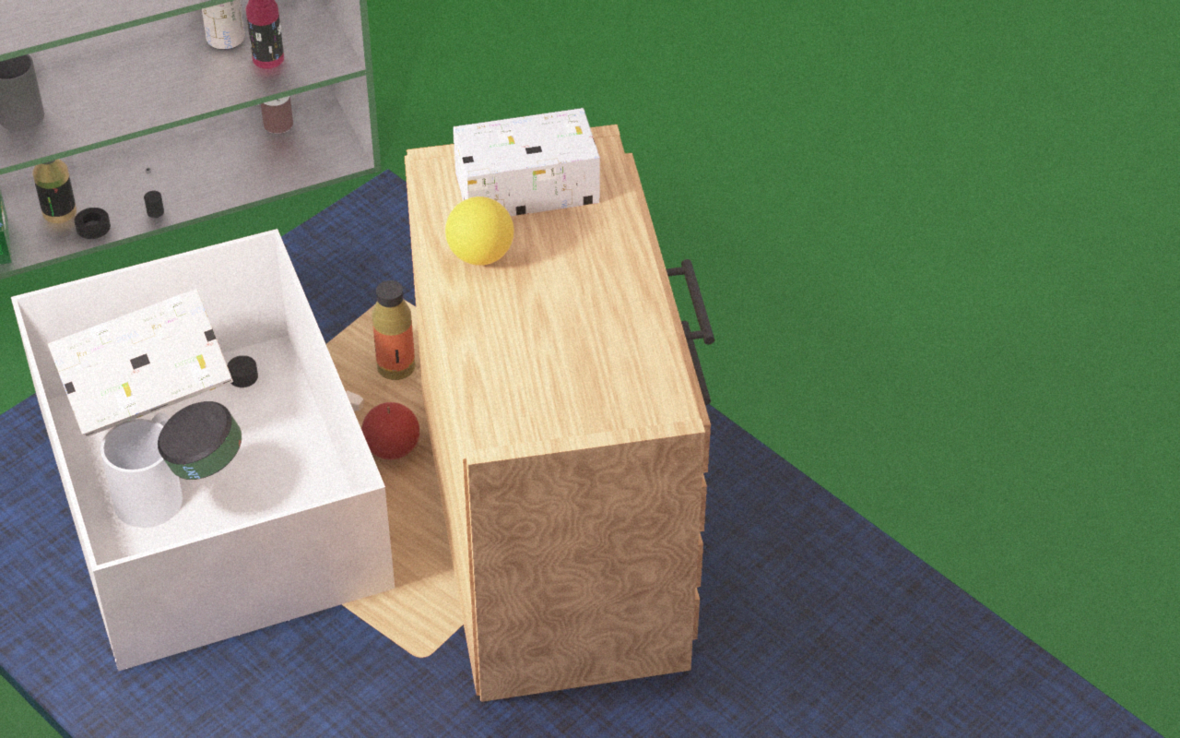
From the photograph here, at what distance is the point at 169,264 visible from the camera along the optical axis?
8.422 ft

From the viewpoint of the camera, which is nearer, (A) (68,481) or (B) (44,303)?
(A) (68,481)

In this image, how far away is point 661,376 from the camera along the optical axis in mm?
2167

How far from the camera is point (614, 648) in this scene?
2.347 meters

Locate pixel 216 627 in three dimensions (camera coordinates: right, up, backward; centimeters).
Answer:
(-38.9, -26.9, -240.5)

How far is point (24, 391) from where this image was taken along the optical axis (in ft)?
12.254

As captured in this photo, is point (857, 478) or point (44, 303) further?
point (857, 478)

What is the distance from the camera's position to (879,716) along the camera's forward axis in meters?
2.362

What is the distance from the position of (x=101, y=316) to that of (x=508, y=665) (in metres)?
0.637

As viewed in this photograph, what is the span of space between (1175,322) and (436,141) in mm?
1324

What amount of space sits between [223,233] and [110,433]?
5.016 feet

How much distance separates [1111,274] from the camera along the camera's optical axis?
3.921 meters

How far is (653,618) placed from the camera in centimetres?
232.0

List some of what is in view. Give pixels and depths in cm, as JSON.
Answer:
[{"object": "bottle", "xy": [393, 332], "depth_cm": 261.3}, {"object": "box", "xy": [529, 161], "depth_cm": 227.4}]

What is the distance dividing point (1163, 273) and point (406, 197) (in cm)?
159.3

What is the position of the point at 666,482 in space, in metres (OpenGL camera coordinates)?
(0.071, -0.107, -2.165)

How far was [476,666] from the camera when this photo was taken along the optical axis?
233.9 centimetres

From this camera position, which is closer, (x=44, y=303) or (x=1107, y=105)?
(x=44, y=303)
